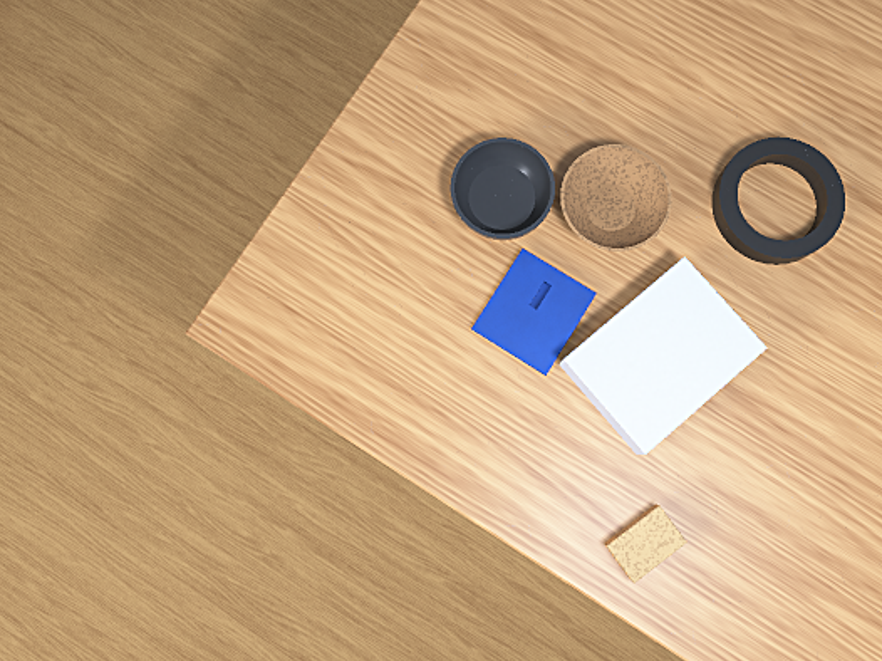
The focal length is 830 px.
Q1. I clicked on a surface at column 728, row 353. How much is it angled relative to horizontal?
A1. 0 degrees

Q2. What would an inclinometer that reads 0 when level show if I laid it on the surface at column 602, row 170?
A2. 47 degrees

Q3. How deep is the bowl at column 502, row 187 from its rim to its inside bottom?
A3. 0.03 metres

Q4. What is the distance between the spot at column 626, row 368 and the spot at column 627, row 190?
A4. 0.16 metres

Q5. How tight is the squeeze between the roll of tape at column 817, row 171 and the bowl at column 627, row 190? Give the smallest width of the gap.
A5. 0.04 metres

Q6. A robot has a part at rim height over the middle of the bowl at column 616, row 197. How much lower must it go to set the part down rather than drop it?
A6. 0.03 metres

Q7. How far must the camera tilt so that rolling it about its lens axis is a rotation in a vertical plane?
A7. 81 degrees

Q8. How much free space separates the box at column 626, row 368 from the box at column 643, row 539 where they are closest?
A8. 0.04 metres

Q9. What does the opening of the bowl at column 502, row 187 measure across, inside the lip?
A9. 0.08 metres

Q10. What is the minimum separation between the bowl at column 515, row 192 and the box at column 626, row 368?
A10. 0.10 metres

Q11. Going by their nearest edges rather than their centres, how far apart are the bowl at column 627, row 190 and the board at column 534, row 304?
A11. 0.03 metres

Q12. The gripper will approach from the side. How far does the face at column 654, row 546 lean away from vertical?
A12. 90 degrees

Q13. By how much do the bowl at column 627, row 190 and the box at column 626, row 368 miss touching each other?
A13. 0.03 metres

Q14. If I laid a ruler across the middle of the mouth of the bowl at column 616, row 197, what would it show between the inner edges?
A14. 0.09 metres

